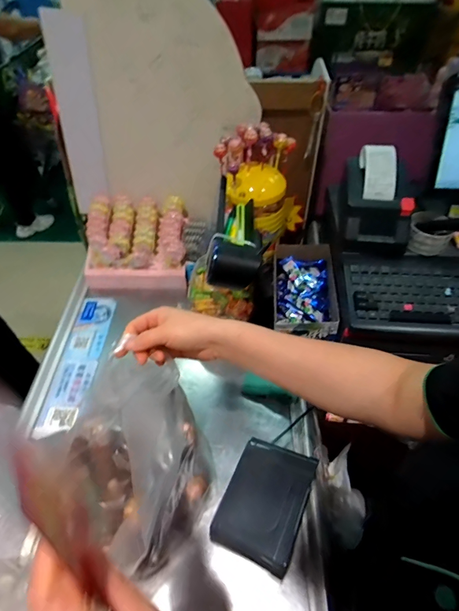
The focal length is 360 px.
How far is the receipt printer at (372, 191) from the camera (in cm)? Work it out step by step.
Endpoints: (373, 145), (373, 252)
Real size ~ 21.3 cm
Size in the image = 252 - 145 = 107 px
Distance = focal length * real size / size in the image = 360 * 21.3 / 107 = 71.7 cm
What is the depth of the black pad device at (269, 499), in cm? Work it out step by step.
Endpoints: (285, 448), (246, 558)
Real size ~ 14.7 cm
Size in the image = sqrt((285 - 246)**2 + (558 - 448)**2) = 117 px
Distance = focal length * real size / size in the image = 360 * 14.7 / 117 = 45.2 cm
